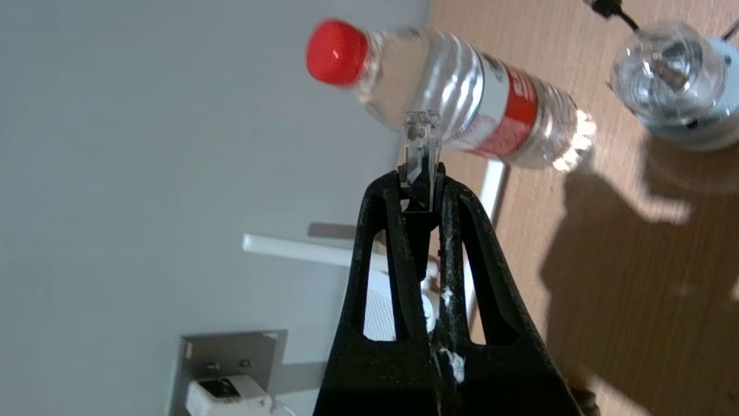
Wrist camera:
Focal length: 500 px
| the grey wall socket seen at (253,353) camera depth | 481 mm. |
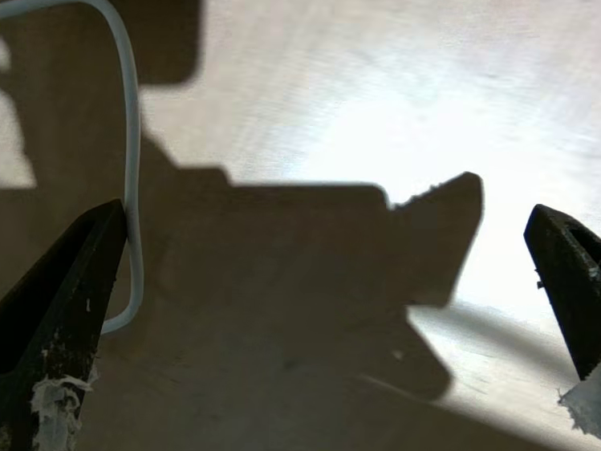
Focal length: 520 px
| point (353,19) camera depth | 149 mm. |
